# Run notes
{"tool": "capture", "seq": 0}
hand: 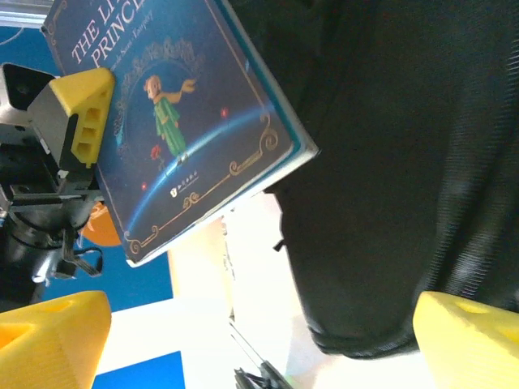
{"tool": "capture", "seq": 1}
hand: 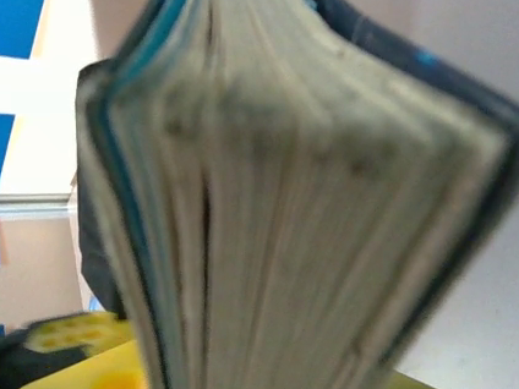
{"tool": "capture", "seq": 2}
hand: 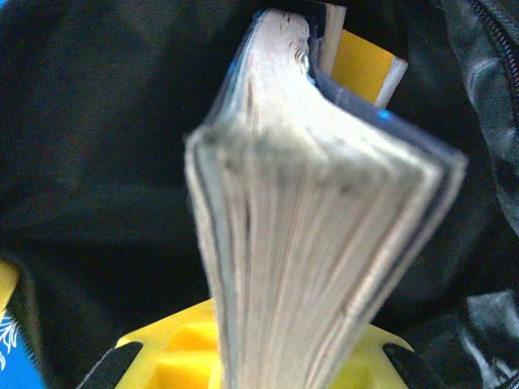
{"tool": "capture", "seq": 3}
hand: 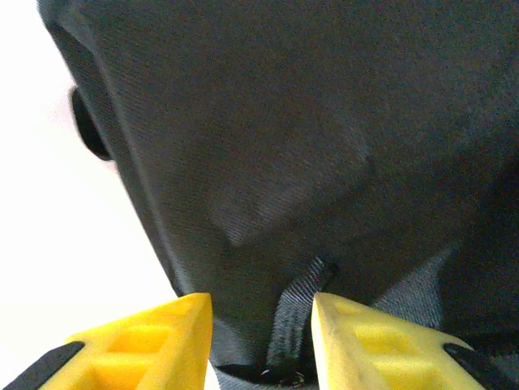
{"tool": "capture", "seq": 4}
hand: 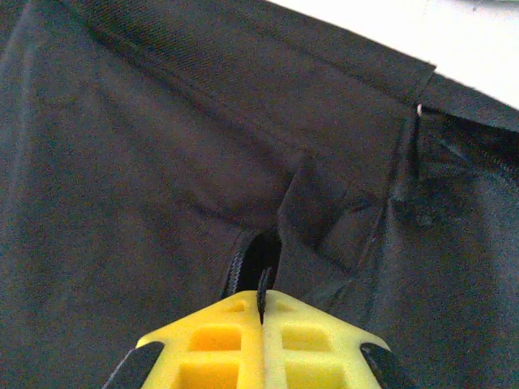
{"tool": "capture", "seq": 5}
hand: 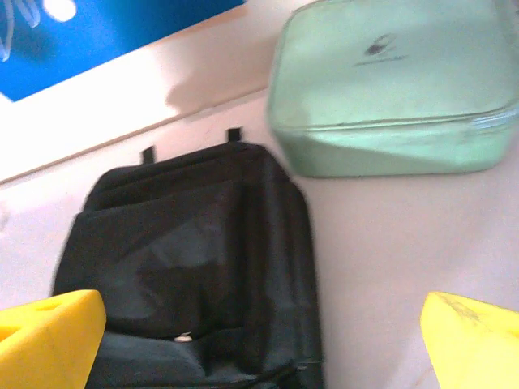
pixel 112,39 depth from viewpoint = 449 millimeters
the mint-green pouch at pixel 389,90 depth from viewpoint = 324 millimeters
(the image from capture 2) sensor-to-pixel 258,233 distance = 40 millimeters
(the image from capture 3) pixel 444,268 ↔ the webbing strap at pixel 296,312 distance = 47 millimeters
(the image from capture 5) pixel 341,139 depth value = 331 millimeters
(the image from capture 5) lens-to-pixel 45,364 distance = 71 millimeters
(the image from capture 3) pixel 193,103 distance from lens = 100 millimeters
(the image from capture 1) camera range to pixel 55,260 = 931 millimeters
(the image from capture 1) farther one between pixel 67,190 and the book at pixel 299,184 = pixel 67,190
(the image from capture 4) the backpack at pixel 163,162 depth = 190 millimeters
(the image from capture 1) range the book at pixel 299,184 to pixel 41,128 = 815 millimeters
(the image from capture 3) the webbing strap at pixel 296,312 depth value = 103 millimeters
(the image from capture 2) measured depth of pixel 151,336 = 66 millimeters
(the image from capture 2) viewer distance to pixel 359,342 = 63 millimeters
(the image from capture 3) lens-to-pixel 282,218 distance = 98 millimeters
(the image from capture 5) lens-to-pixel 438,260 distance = 316 millimeters
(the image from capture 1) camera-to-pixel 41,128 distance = 772 millimeters
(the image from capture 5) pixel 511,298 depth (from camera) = 282 millimeters
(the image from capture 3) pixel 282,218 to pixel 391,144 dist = 38 millimeters
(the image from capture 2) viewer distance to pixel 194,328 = 71 millimeters
